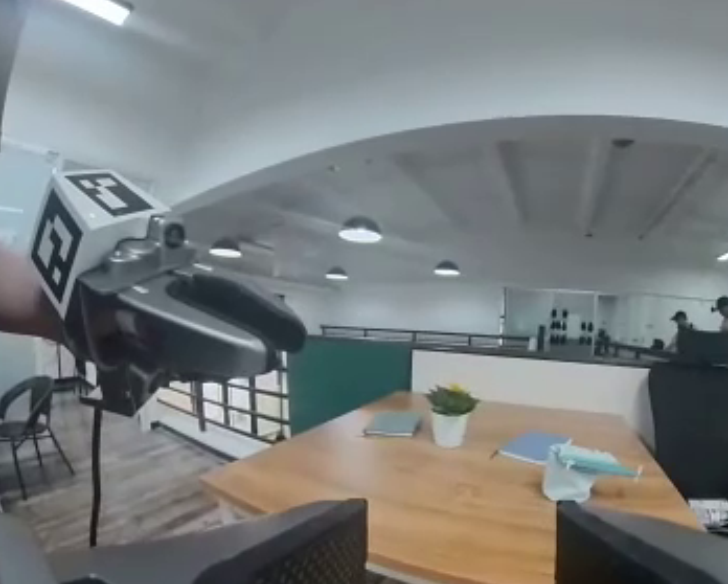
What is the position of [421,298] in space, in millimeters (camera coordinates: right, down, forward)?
(1190, 118, 6595)

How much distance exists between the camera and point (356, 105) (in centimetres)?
195.4

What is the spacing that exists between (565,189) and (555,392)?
4207mm

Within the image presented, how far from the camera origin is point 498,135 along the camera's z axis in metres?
1.579

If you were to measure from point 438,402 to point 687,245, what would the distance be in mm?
6611

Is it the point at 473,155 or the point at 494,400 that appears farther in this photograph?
the point at 473,155

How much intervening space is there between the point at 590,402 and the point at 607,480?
0.635m

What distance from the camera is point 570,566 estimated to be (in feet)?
0.202

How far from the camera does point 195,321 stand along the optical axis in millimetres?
176

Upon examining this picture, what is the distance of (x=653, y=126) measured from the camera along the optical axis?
1075 mm

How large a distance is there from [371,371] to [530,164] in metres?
3.728

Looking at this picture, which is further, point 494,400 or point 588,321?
point 588,321

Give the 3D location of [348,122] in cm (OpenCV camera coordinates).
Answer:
(-13.7, -106.5, 197.4)

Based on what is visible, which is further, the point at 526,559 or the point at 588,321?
the point at 588,321

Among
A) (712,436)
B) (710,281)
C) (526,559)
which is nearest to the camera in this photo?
(526,559)

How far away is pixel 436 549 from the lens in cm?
36.7

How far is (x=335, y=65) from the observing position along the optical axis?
6.873 ft

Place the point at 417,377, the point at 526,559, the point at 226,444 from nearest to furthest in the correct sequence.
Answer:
the point at 526,559
the point at 417,377
the point at 226,444

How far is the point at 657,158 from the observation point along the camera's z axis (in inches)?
104.28

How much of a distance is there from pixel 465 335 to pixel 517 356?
16.933ft

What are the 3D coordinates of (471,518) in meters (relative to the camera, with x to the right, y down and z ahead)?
(0.167, 0.392, 0.436)

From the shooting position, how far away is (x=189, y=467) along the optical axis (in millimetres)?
2168

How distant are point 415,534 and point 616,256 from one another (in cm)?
649.7
